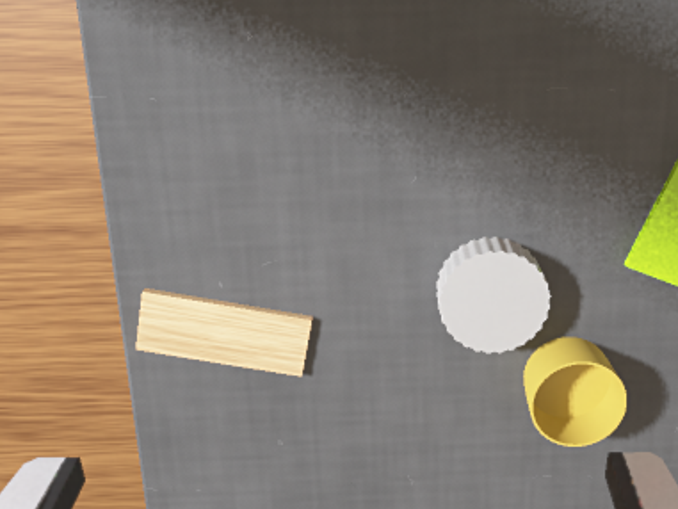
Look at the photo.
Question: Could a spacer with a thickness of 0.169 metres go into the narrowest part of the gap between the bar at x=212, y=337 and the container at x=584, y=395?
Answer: no

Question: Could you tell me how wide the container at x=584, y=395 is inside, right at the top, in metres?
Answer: approximately 0.038 metres

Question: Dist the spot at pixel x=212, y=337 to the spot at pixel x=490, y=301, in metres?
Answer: approximately 0.117 metres

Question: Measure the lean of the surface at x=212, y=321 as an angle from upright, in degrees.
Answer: approximately 90°

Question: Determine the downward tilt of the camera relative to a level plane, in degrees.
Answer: approximately 68°

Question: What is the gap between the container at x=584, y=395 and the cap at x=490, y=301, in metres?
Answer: approximately 0.013 metres

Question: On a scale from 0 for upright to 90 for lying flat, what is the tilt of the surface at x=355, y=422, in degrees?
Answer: approximately 90°

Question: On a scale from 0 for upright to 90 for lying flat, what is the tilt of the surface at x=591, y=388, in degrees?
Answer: approximately 90°

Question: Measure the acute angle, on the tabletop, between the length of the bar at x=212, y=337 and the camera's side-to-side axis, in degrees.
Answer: approximately 10°

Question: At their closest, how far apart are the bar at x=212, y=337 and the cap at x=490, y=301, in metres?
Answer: approximately 0.053 metres

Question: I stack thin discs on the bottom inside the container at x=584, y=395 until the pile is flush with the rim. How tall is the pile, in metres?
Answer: approximately 0.019 metres

